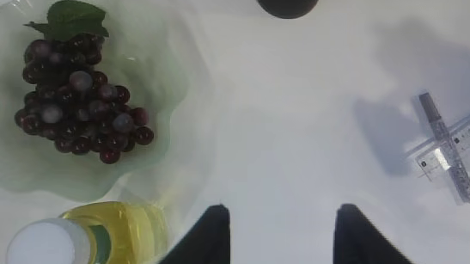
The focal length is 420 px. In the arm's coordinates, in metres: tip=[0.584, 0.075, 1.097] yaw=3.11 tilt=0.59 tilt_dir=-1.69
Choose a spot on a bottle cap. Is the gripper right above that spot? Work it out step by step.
Bottle cap: at (50, 250)
Where the gripper would land: (259, 219)
Gap right in the picture ≈ -0.122 m
Gap up in the picture ≈ -0.015 m
Picture right, in the arm's axes = (cos(yaw), sin(yaw)) = (cos(3.11), sin(3.11)) = (-1.000, 0.032)
Picture up, in the arm's axes = (-sin(yaw), cos(yaw)) = (-0.032, -1.000)
Move = gap right × picture right + gap up × picture up = -0.122 × (-1.000, 0.032) + (-0.015) × (-0.032, -1.000) = (0.122, 0.011) m
New position = tip + move = (0.584, 0.075) + (0.122, 0.011) = (0.706, 0.086) m
Length of the move = √(0.122² + 0.011²) = 0.122 m
Lined up (within 0.02 m)? 0.122 ≥ 0.02, so no
